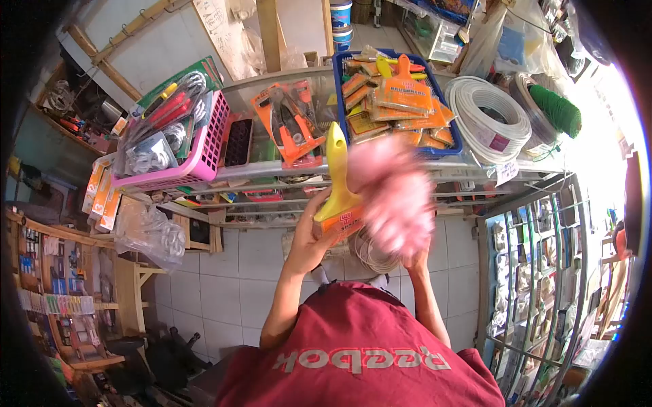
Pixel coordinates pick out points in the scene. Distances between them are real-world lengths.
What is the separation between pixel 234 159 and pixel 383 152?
0.501 meters

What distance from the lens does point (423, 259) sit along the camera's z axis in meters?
0.398

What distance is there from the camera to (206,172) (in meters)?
0.450

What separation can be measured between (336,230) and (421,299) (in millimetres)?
263

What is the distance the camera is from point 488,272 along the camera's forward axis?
1162 millimetres

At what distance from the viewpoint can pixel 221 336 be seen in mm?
1349

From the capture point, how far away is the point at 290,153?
1.426ft

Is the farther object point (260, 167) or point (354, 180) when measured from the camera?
point (260, 167)

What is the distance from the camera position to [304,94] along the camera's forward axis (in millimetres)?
534

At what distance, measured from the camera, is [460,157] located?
1.458ft

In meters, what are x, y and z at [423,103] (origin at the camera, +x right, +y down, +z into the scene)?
(0.179, -0.182, 0.311)

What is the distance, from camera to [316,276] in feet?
4.578

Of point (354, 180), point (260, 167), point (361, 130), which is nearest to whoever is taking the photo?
point (354, 180)

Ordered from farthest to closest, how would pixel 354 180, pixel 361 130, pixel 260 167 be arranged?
pixel 260 167 → pixel 361 130 → pixel 354 180

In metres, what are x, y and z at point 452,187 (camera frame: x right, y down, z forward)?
(0.675, -0.089, 0.941)

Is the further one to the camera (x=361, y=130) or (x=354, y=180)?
(x=361, y=130)

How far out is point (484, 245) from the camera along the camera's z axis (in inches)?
49.14

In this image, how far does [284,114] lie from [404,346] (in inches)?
20.61

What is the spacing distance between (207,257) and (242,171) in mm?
1415

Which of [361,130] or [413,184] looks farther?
[361,130]

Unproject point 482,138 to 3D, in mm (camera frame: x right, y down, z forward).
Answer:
(367, -151, 361)

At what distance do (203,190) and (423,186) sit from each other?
29.97 inches

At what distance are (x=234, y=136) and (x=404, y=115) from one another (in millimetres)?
498
